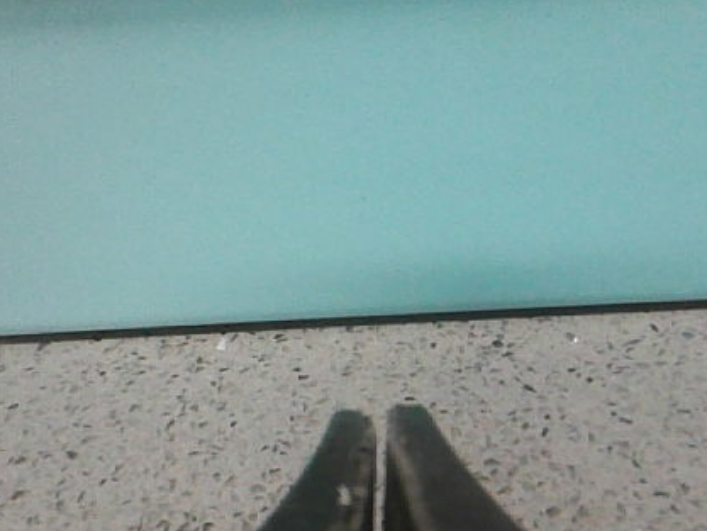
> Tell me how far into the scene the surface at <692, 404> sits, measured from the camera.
around 18.7 cm
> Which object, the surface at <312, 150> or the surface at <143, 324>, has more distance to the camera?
the surface at <143, 324>
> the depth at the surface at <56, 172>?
around 18.9 cm
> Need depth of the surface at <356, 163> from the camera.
around 18.6 cm
